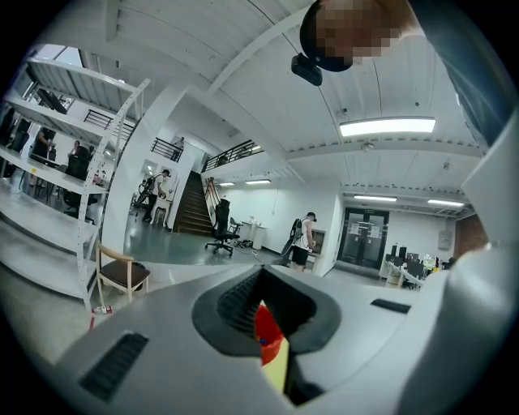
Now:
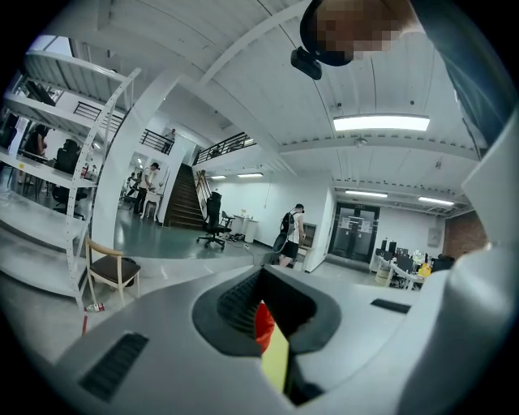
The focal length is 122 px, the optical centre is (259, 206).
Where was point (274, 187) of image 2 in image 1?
[282, 194]
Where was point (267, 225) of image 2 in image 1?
[275, 232]
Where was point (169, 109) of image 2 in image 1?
[178, 118]
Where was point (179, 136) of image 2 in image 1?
[188, 144]
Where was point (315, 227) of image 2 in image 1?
[324, 233]
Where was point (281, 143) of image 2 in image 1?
[289, 149]
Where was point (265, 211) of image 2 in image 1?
[273, 218]
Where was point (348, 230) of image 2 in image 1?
[357, 236]
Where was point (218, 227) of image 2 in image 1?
[226, 233]
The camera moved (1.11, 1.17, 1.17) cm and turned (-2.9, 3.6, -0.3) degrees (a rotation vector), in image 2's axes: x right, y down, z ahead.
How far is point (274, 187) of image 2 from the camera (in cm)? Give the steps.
In image 1: (282, 194)
Lens distortion: small
Corrected for the turn = (282, 194) rotated by (2.9, -3.6, 0.3) degrees = (274, 188)
Parallax in y = 188 - 187 = 1 px, too small to triangulate
Depth by eye ≈ 382.2 cm
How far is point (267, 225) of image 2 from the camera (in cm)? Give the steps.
In image 1: (275, 232)
Lens distortion: small
Corrected for the turn = (275, 232) rotated by (2.9, -3.6, 0.3) degrees = (267, 226)
Parallax in y = 226 - 225 = 1 px, too small to triangulate
Depth by eye ≈ 365.9 cm
